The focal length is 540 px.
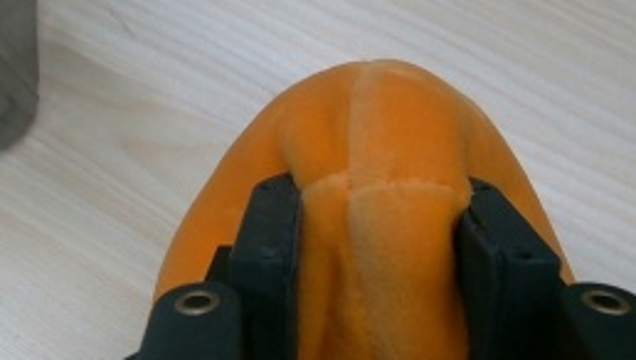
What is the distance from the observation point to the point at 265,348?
0.254ft

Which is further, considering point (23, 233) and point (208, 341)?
point (23, 233)

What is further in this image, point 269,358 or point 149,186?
point 149,186

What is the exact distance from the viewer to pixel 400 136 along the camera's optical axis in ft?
0.313

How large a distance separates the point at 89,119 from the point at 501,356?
230 mm

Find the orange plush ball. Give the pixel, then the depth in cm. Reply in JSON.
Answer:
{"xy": [383, 255], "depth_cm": 8.6}

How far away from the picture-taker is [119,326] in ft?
0.748

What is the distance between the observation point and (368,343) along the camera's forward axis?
0.288 feet

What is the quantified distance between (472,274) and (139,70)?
0.224 meters

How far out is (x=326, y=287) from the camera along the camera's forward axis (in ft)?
0.295

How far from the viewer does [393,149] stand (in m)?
0.093

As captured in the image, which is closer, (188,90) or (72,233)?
(72,233)

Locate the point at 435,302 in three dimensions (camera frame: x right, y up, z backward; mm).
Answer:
(19, -20, -87)

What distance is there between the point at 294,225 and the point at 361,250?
0.012 m

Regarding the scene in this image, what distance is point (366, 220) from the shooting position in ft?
0.283

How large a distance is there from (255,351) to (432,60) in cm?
22.6

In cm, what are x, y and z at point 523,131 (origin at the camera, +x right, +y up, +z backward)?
(10.3, 2.4, -26.5)

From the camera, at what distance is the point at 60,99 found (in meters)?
0.258
